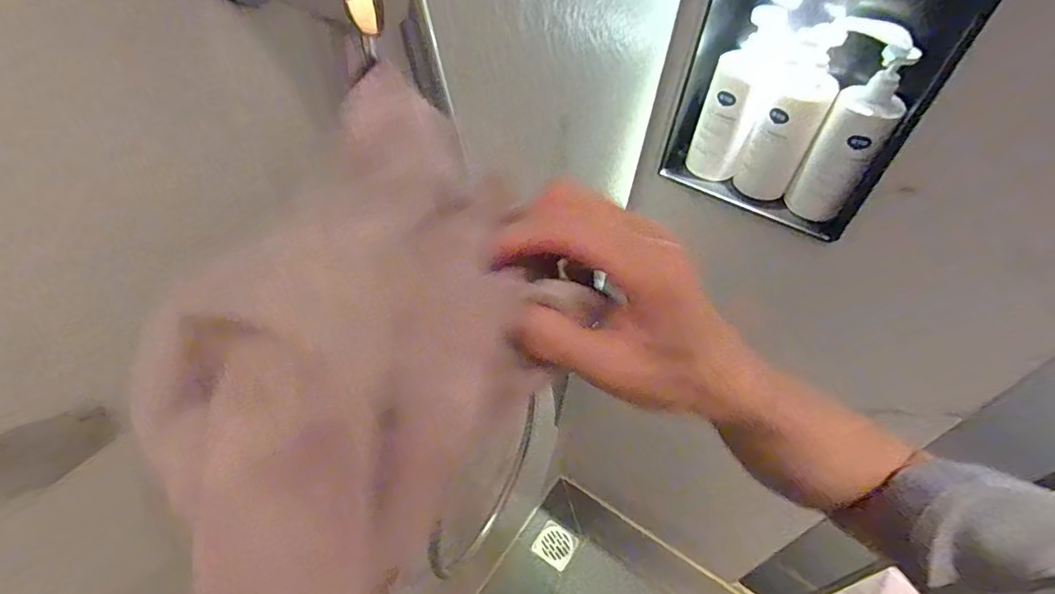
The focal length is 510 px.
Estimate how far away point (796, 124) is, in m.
0.567
